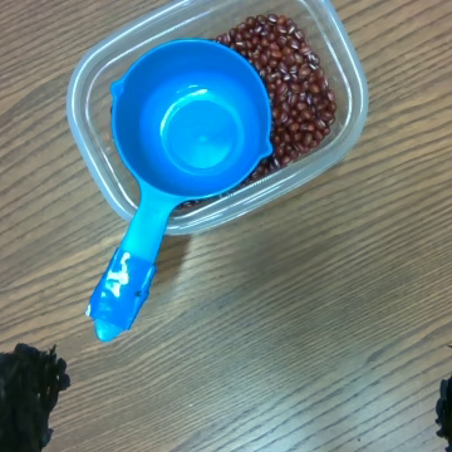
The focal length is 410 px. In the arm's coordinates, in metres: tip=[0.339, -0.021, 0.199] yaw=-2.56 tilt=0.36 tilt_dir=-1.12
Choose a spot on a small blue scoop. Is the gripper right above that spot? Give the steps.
Small blue scoop: at (191, 108)
Spot straight below the gripper: (243, 249)
Error right in the picture ≈ -0.035 m
Error up in the picture ≈ 0.096 m
Picture right, in the arm's axes = (cos(yaw), sin(yaw)) = (cos(-2.56), sin(-2.56)) = (-0.836, -0.549)
Picture up, in the arm's axes = (-sin(yaw), cos(yaw)) = (0.549, -0.836)
Move = error right · picture right + error up · picture up = -0.035 · (-0.836, -0.549) + 0.096 · (0.549, -0.836) = (0.082, -0.061) m
New position = tip + move = (0.339, -0.021) + (0.082, -0.061) = (0.421, -0.082) m
Length of the move = √(0.082² + (-0.061)²) = 0.102 m
Lined up (within 0.02 m)? 0.102 ≥ 0.02, so no
